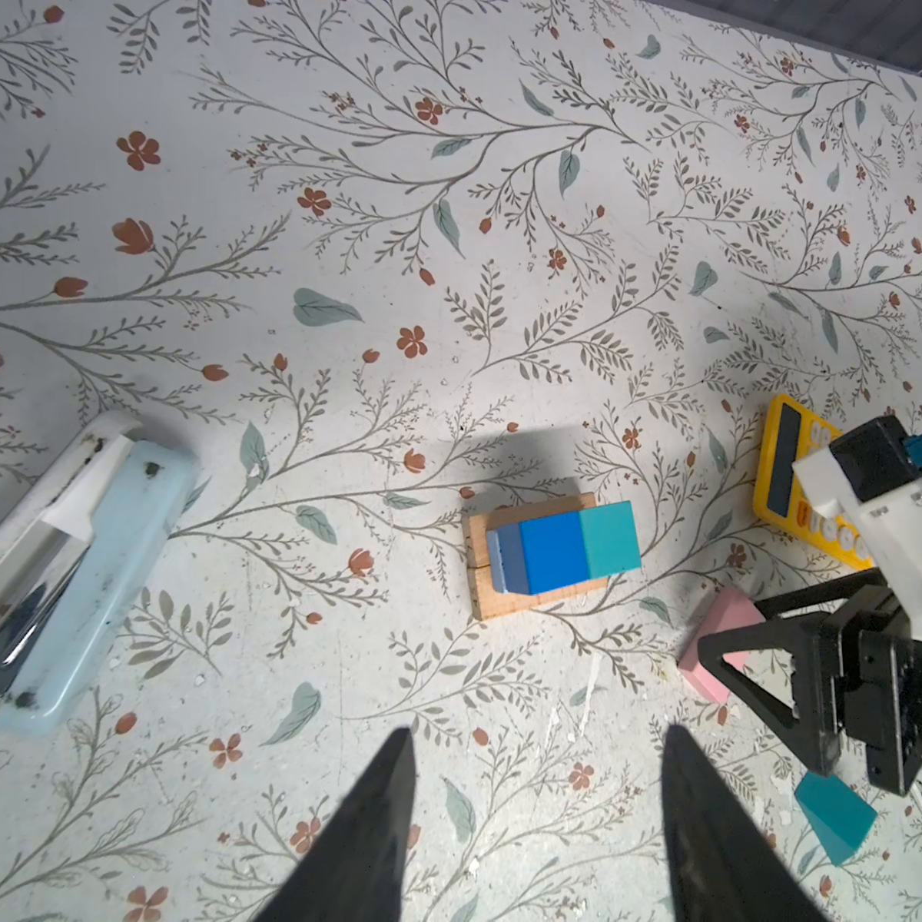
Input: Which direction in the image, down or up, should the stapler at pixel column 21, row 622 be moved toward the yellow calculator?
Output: up
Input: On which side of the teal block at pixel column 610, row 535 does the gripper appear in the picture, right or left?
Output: left
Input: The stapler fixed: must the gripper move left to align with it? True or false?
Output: true
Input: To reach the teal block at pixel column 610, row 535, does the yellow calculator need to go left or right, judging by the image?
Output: left
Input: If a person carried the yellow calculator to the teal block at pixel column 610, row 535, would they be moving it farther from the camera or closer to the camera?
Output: closer
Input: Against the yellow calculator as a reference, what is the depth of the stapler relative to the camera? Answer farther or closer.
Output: closer
